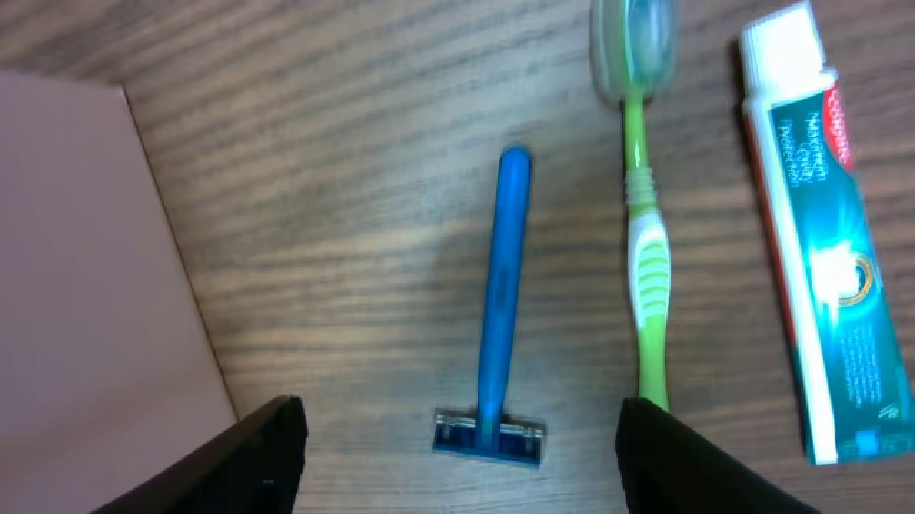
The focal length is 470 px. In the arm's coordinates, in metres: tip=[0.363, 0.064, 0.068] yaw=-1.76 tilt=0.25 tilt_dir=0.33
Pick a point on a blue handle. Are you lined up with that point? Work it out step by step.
Blue handle: at (506, 247)
Going straight down, the gripper lands at: (479, 312)
Error right in the picture: about 0.009 m
Error up in the picture: about 0.024 m
Picture right, in the arm's axes = (cos(yaw), sin(yaw)) = (cos(-1.76), sin(-1.76)) = (-0.188, -0.982)
Picture up, in the arm's axes = (-sin(yaw), cos(yaw)) = (0.982, -0.188)
Move = error right * picture right + error up * picture up = 0.009 * (-0.188, -0.982) + 0.024 * (0.982, -0.188) = (0.022, -0.013) m
Target = tip + move = (0.363, 0.064) + (0.022, -0.013) = (0.385, 0.051) m
Length of the move = sqrt(0.022^2 + (-0.013)^2) = 0.026 m
Lined up (within 0.02 m)? 0.026 >= 0.02, so no
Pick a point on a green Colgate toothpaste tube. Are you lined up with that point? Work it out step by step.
Green Colgate toothpaste tube: at (837, 309)
Going straight down, the gripper lands at: (479, 312)
Error right in the picture: about 0.107 m
Error up in the picture: about 0.010 m
Picture right, in the arm's axes = (cos(yaw), sin(yaw)) = (cos(-1.76), sin(-1.76)) = (-0.188, -0.982)
Picture up, in the arm's axes = (-sin(yaw), cos(yaw)) = (0.982, -0.188)
Move = error right * picture right + error up * picture up = 0.107 * (-0.188, -0.982) + 0.010 * (0.982, -0.188) = (-0.010, -0.107) m
Target = tip + move = (0.363, 0.064) + (-0.010, -0.107) = (0.353, -0.043) m
Length of the move = sqrt((-0.010)^2 + (-0.107)^2) = 0.107 m
Lined up (within 0.02 m)? 0.107 >= 0.02, so no
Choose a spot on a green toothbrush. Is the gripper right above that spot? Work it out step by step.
Green toothbrush: at (634, 27)
Going straight down, the gripper lands at: (479, 312)
Error right in the picture: about 0.042 m
Error up in the picture: about 0.088 m
Picture right, in the arm's axes = (cos(yaw), sin(yaw)) = (cos(-1.76), sin(-1.76)) = (-0.188, -0.982)
Picture up, in the arm's axes = (-sin(yaw), cos(yaw)) = (0.982, -0.188)
Move = error right * picture right + error up * picture up = 0.042 * (-0.188, -0.982) + 0.088 * (0.982, -0.188) = (0.079, -0.058) m
Target = tip + move = (0.363, 0.064) + (0.079, -0.058) = (0.442, 0.006) m
Length of the move = sqrt(0.079^2 + (-0.058)^2) = 0.098 m
Lined up (within 0.02 m)? 0.098 >= 0.02, so no
